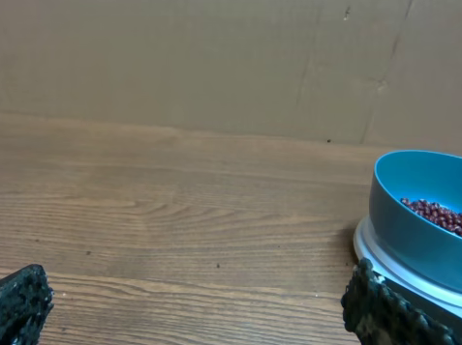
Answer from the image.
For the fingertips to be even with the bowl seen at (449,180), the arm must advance 24.2 cm.
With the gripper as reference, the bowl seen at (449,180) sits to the right.
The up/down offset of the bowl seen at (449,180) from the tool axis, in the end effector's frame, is 9.1 cm down.
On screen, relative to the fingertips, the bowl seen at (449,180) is higher.
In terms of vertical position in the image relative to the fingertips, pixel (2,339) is further down.
